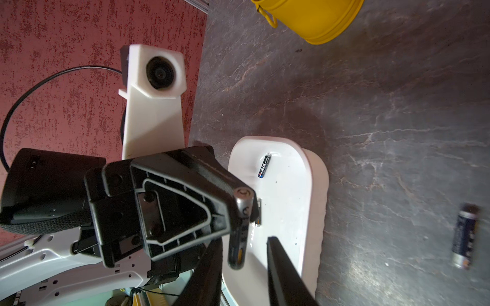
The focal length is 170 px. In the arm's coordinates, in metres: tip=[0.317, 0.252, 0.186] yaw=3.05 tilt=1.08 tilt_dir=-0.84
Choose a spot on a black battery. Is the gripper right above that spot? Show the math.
Black battery: at (236, 254)
Going straight down, the gripper lands at: (242, 247)
Offset right in the picture ≈ 0.006 m (measured in the arm's xy plane; from this camera angle, the point appears left of the landing spot)
Offset up in the picture ≈ 0.000 m
Picture right, in the arm's axes = (cos(yaw), sin(yaw)) = (cos(3.05), sin(3.05)) = (-0.996, 0.091)
Picture up, in the arm's axes = (-sin(yaw), cos(yaw)) = (-0.091, -0.996)
Move = offset right * picture right + offset up * picture up = 0.006 * (-0.996, 0.091) + 0.000 * (-0.091, -0.996) = (-0.006, 0.001) m
New position = tip + move = (0.317, 0.252) + (-0.006, 0.001) = (0.311, 0.253) m
Length of the move = sqrt((-0.006)^2 + 0.001^2) = 0.006 m
Lined up (within 0.02 m)? 0.006 < 0.02, so yes
